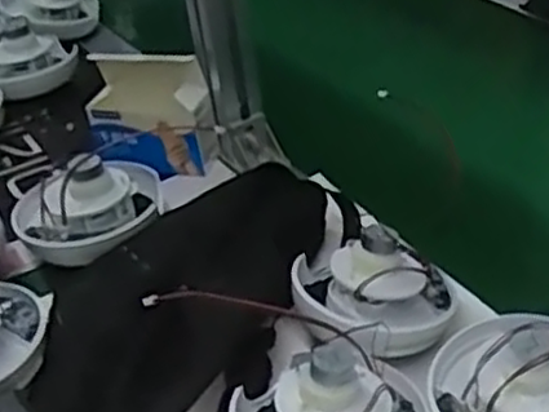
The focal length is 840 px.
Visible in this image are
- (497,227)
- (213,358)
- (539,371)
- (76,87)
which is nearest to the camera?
(539,371)

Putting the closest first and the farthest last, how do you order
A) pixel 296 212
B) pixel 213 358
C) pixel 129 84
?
pixel 213 358 → pixel 296 212 → pixel 129 84

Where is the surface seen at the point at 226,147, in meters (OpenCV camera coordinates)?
(-0.040, -0.051, 0.752)

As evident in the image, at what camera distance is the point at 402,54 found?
1.104 m

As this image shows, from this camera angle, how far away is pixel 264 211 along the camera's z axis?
566mm

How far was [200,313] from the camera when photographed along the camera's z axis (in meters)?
0.487

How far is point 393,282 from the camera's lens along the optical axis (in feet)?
1.737

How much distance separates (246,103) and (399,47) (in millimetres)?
411

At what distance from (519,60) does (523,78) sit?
0.087 ft

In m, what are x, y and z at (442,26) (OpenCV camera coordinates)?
(0.225, -0.244, 1.117)

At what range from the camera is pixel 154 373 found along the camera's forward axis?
1.636 feet

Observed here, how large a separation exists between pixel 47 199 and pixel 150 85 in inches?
5.12

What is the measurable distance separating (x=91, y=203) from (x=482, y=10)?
2.238 feet

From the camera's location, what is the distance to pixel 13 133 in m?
0.831

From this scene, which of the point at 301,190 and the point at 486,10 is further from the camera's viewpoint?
the point at 486,10

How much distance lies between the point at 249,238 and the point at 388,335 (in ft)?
0.369

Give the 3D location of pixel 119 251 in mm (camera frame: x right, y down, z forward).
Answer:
(-104, 30, 616)

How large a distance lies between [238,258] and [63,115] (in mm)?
369

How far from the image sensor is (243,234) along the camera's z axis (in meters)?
0.552

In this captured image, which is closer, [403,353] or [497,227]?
[403,353]

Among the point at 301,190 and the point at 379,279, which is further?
the point at 301,190

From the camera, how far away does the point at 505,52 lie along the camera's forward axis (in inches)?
44.83

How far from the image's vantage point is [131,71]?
2.412 feet
